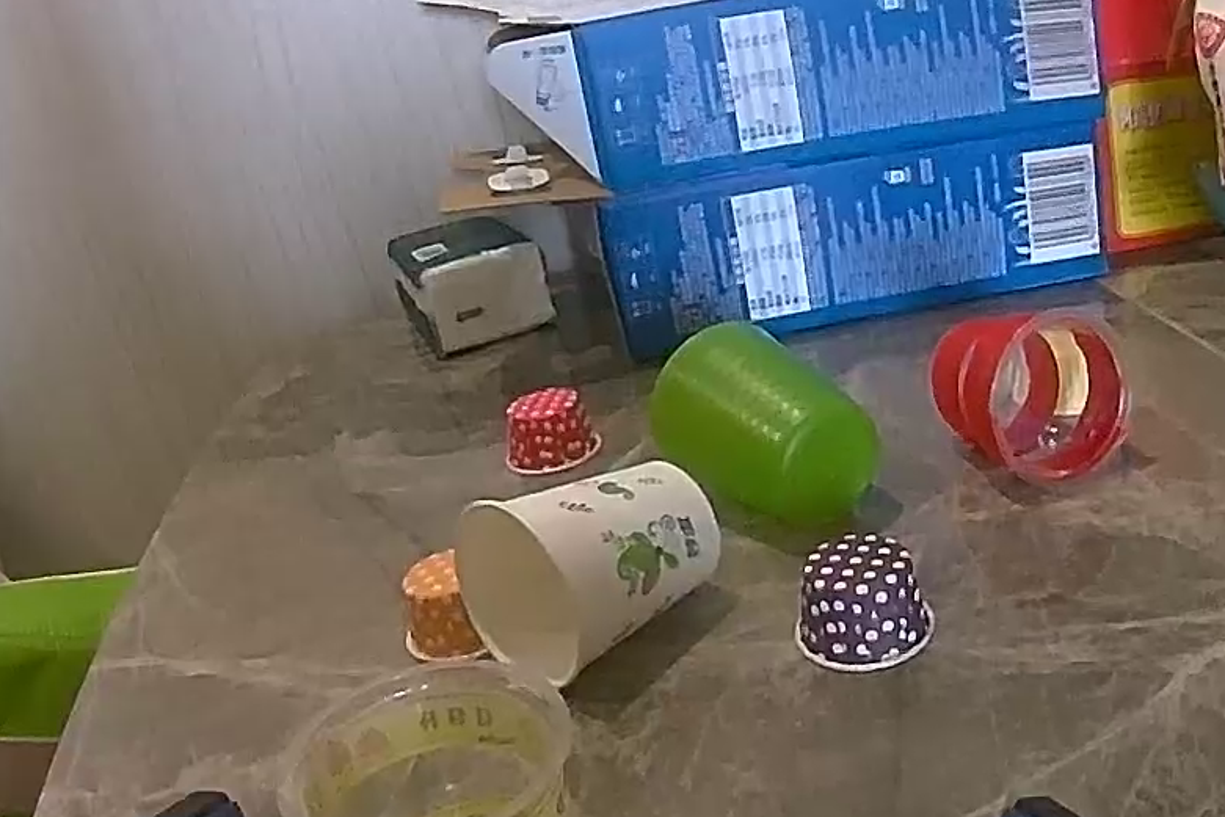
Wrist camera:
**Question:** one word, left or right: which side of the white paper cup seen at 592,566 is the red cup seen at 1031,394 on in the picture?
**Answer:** right

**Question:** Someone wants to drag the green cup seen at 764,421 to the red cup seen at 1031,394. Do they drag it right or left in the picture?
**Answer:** right

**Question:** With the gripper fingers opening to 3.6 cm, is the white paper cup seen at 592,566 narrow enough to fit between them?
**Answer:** No

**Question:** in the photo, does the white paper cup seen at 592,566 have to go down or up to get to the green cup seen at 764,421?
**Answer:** up

